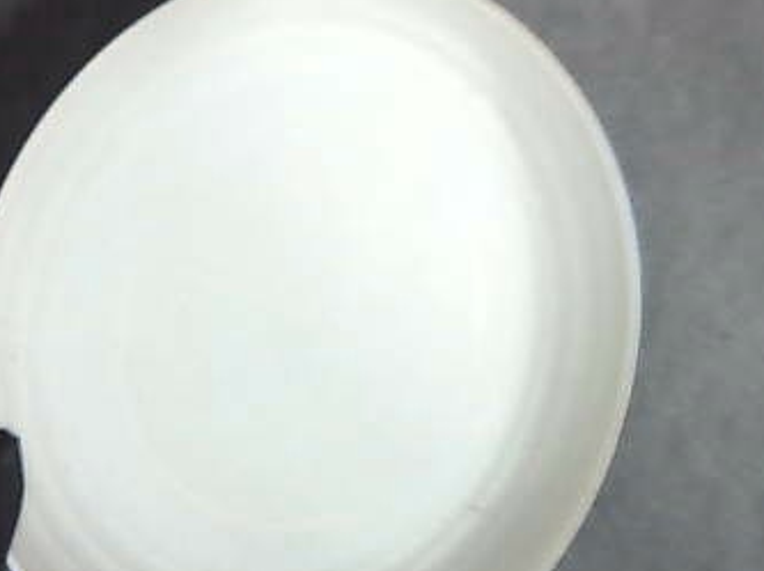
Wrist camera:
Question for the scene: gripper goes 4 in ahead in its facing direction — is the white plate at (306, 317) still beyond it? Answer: yes
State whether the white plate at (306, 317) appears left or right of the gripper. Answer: left
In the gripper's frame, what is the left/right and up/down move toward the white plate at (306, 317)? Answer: left: 1.2 in; down: 2.6 in
